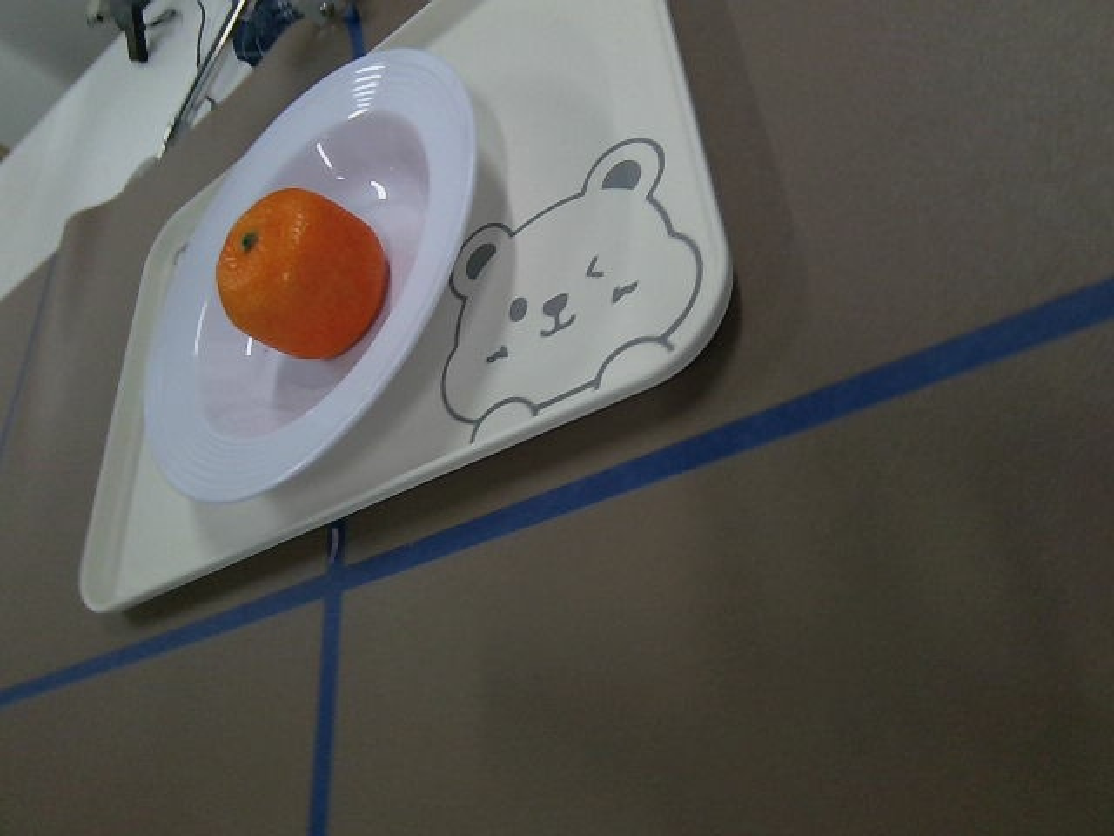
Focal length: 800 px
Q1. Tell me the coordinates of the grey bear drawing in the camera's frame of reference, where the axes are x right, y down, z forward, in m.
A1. 0.013, -0.048, 0.287

